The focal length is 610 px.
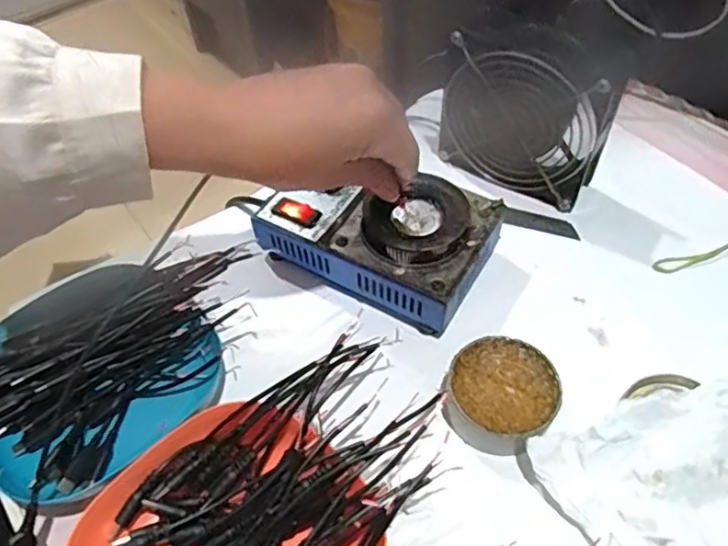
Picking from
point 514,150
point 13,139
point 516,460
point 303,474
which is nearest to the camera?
point 13,139

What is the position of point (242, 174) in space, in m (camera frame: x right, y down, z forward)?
(-0.062, -0.050, 0.312)

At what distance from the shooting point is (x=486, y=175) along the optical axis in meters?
0.48

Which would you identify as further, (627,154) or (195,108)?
(627,154)

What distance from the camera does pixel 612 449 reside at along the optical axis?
13.30 inches

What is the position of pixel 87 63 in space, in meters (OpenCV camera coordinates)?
(-0.129, -0.098, 0.285)

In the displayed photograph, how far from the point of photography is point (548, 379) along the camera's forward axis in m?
0.36

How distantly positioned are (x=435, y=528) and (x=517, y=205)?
248 millimetres

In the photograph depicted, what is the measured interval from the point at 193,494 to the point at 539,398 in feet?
0.66

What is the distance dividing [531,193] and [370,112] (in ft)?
0.69

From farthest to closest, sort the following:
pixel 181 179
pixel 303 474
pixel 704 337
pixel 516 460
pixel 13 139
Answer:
1. pixel 181 179
2. pixel 704 337
3. pixel 516 460
4. pixel 303 474
5. pixel 13 139

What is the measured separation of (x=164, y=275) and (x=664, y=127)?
42.6 cm

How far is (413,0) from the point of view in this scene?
0.79 metres

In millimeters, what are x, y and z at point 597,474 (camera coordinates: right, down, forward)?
(126, 109, 331)

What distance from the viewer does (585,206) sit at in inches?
18.52

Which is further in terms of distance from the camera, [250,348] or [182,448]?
[250,348]

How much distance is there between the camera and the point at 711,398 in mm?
344

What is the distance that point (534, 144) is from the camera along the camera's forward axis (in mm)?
446

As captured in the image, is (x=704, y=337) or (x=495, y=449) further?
(x=704, y=337)

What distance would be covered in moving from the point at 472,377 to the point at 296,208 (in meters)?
0.16

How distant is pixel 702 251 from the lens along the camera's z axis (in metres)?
0.44

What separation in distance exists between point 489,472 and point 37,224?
0.28 metres

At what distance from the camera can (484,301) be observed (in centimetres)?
42.1
